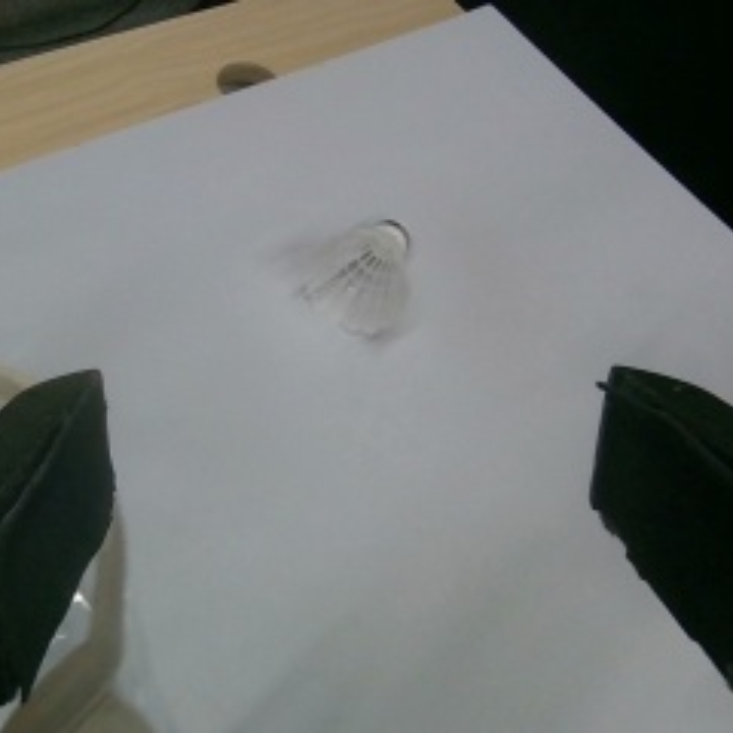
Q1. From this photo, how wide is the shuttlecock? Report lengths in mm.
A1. About 75 millimetres.

